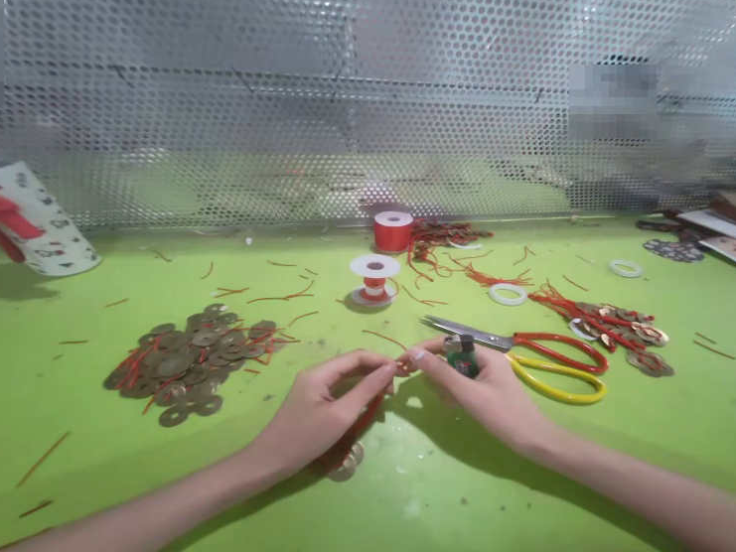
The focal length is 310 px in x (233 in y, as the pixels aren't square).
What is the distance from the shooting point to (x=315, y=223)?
1.998ft

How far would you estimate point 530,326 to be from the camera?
1.199 feet

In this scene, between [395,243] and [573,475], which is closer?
[573,475]

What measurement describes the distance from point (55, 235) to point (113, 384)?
0.276 m

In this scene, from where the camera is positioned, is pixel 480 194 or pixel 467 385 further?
pixel 480 194

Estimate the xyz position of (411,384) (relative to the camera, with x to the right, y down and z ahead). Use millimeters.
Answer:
(44, 141, 296)

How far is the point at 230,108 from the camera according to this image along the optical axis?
69.9 centimetres

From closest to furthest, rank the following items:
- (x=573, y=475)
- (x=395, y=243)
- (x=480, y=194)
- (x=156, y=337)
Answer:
(x=573, y=475) < (x=156, y=337) < (x=395, y=243) < (x=480, y=194)

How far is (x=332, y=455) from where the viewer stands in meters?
0.238

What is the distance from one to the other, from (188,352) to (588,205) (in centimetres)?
89.8

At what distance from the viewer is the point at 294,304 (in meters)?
0.409

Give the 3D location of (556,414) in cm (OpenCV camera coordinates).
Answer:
(17.4, 16.9, 26.4)

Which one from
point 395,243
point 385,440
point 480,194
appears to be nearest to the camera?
point 385,440

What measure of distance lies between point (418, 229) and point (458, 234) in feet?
0.253

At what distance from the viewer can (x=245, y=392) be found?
0.296 metres

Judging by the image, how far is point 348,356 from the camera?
248 mm

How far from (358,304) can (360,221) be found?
286 millimetres

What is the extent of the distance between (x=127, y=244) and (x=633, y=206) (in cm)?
106.7

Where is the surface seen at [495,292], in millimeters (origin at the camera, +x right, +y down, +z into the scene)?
(181, 30, 422)

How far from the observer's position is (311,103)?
26.88 inches

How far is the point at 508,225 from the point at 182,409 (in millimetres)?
637

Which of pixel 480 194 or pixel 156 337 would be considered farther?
pixel 480 194

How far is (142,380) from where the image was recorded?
31.0 cm
